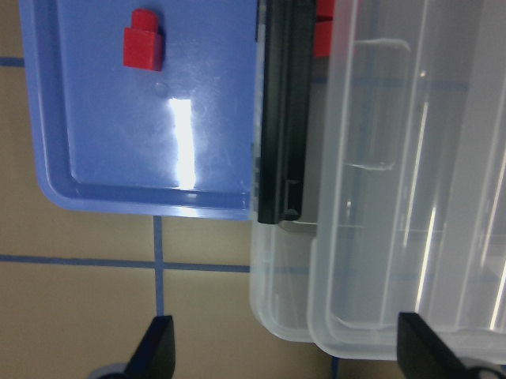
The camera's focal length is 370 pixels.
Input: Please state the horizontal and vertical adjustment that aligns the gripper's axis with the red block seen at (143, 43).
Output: To center the red block seen at (143, 43) on the tool axis, the gripper moves 12.4 cm left and 18.0 cm up.
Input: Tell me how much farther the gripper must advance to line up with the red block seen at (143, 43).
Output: Only counting the approach direction, the red block seen at (143, 43) is forward of the fingertip plane by 22.1 cm.
